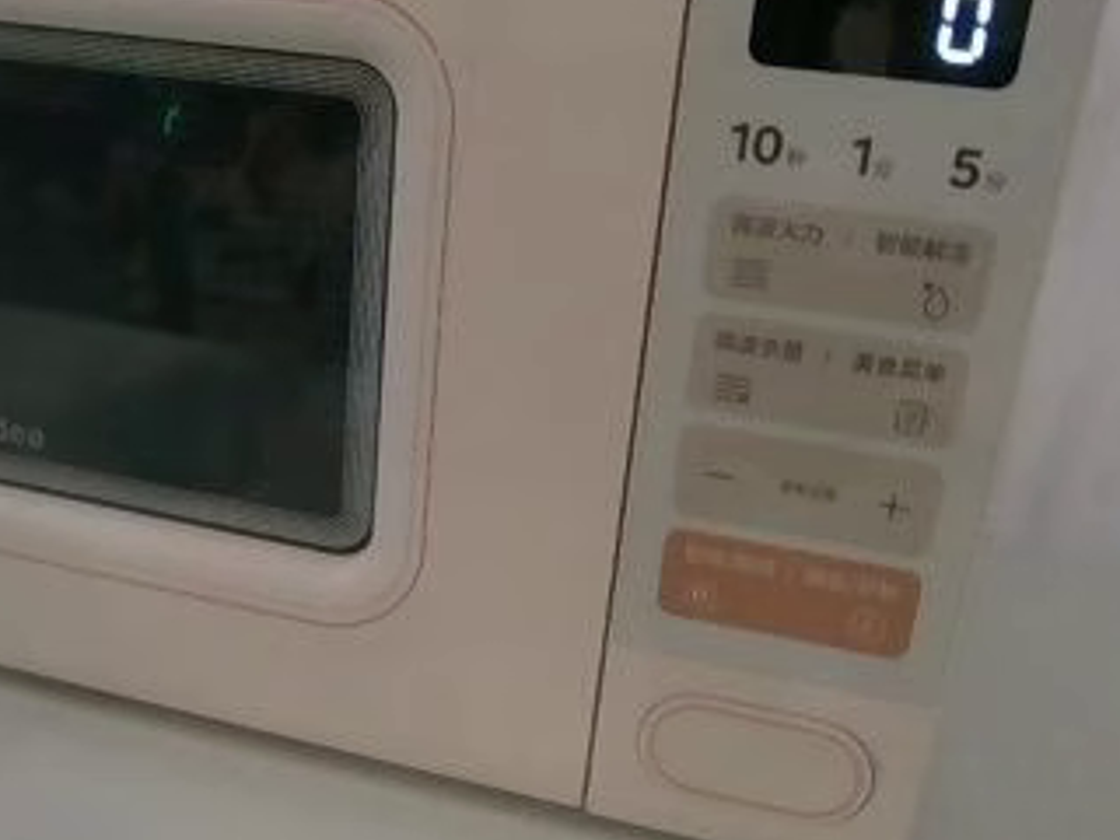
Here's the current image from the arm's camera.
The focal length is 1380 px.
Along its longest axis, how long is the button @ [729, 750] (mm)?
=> 56 mm
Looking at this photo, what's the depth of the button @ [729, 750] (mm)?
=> 341 mm
